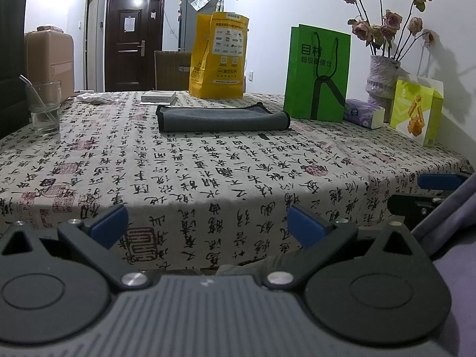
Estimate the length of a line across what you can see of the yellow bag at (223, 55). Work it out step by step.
Real size ≈ 19.3 cm
Endpoints: (192, 54), (245, 57)
Apparent size = √((245 − 192)² + (57 − 54)²) = 53 px
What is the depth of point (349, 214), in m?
0.323
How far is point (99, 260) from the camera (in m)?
0.065
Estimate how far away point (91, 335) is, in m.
0.037
